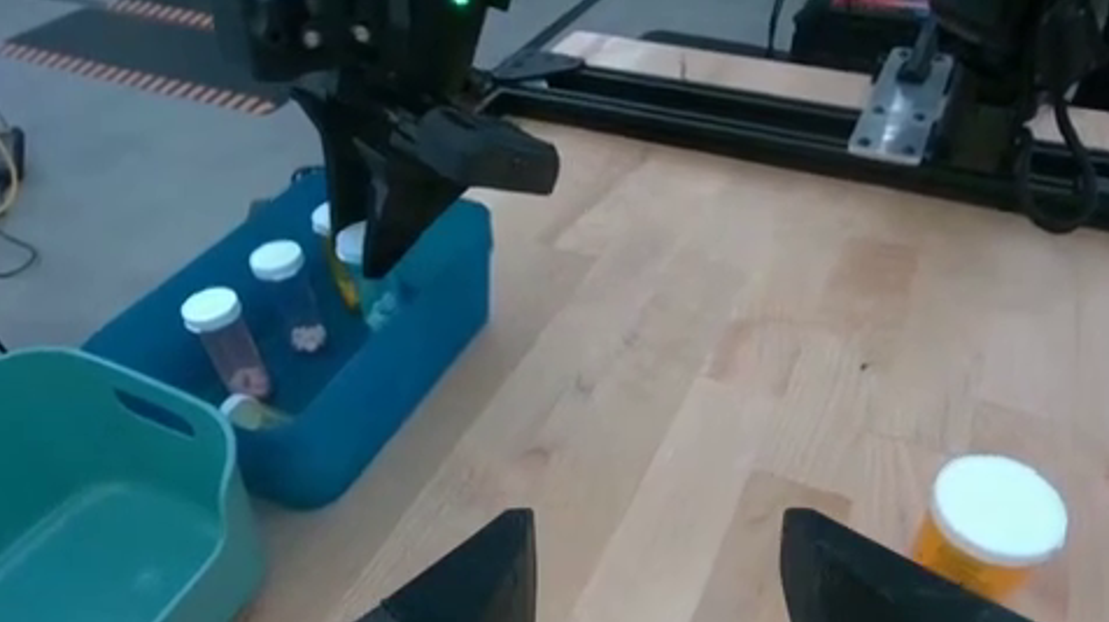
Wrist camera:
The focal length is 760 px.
Which is nearer to the camera, would you say: the teal bin at pixel <52, 548> or the white cap at pixel <998, 509>? The white cap
What's the grasp width for the white cap at pixel <998, 509>? 4.5 cm
From the camera, how far is the rectangular dark blue plastic bin at pixel <350, 387>? 33.5 cm
